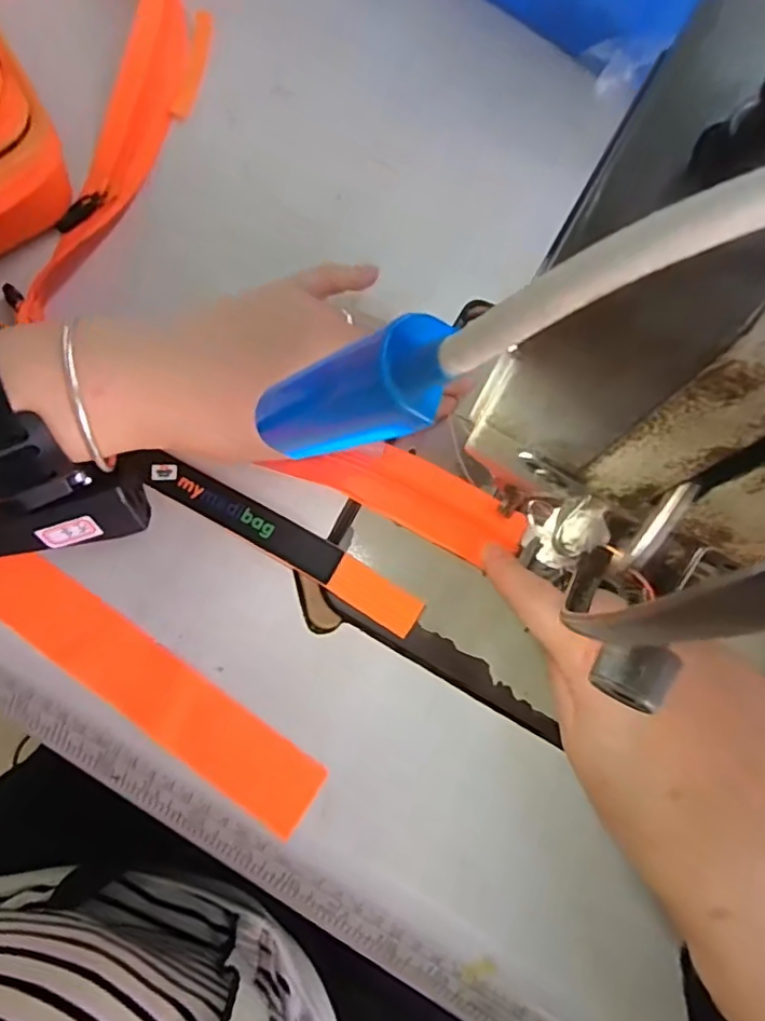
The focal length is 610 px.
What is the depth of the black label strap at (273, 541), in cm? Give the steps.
Edge pixels: (130, 453), (416, 625)
True size ~ 15.8 cm
Size in the image = sqrt((416 - 130)**2 + (625 - 453)**2) = 334 px
Depth = focal length * true size / size in the image = 610 * 15.8 / 334 = 28.9 cm
